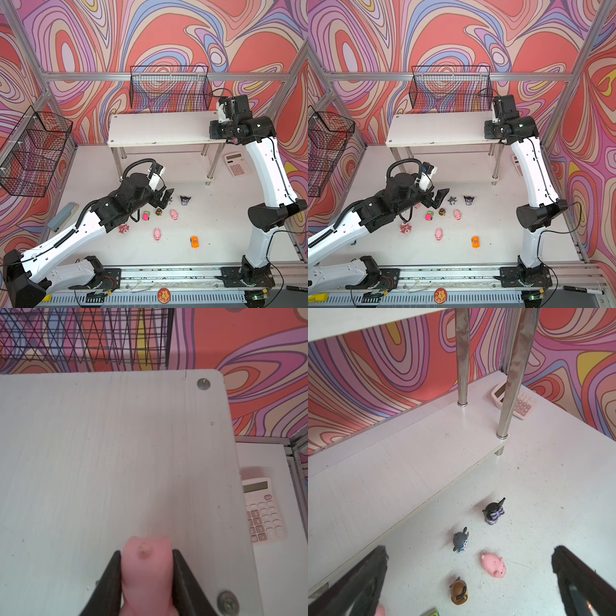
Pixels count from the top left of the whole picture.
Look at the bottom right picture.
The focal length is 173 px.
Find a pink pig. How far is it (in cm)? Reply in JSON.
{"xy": [494, 565], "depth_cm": 31.1}
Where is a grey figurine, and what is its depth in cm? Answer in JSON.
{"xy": [460, 541], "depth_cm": 31.9}
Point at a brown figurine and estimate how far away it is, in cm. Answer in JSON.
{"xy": [459, 592], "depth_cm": 27.3}
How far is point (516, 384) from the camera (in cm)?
33.6
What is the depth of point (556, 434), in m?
0.55
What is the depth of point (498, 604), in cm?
29.9
